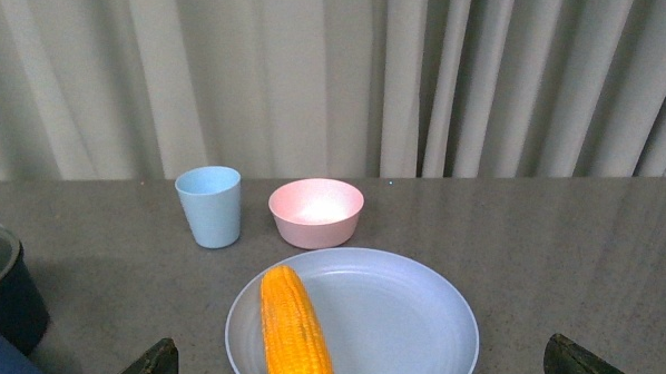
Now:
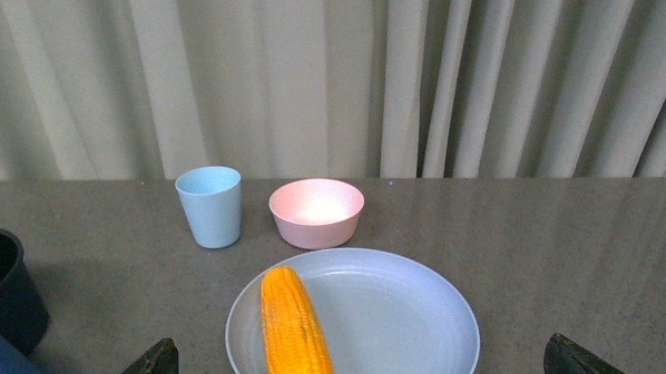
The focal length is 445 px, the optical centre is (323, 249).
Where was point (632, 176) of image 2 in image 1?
[631, 175]
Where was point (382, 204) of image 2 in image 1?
[382, 203]
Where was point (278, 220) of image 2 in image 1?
[278, 220]
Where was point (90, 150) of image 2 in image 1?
[90, 150]
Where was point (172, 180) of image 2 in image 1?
[171, 180]
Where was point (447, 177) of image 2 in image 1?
[446, 177]
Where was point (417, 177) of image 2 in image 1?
[416, 177]
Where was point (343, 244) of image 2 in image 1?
[343, 243]
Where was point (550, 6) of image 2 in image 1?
[550, 5]
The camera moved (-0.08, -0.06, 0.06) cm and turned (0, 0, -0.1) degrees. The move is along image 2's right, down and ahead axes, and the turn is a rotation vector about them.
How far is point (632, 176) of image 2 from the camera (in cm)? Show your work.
In image 1: (631, 175)
Lens distortion: small
With the camera's turn undone = (631, 175) rotated by (0, 0, 0.1) degrees = (631, 176)
Disparity in x = 631 - 632 = -1 px, too small to triangulate
Depth ≈ 71.9 cm
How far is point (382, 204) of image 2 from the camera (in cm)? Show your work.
In image 1: (382, 203)
Lens distortion: small
With the camera's turn undone = (382, 203) rotated by (0, 0, 0.1) degrees = (382, 203)
Disparity in y = 203 - 204 = -1 px, too small to triangulate
Depth ≈ 64.4 cm
